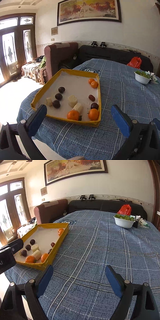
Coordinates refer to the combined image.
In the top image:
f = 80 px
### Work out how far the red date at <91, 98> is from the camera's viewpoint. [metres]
0.290

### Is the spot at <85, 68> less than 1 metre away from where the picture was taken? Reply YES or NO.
YES

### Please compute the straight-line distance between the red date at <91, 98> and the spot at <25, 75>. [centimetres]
256.4

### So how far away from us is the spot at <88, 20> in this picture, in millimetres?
1494

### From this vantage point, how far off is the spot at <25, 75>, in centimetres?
205.1

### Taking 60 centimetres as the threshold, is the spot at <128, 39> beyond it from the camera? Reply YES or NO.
YES

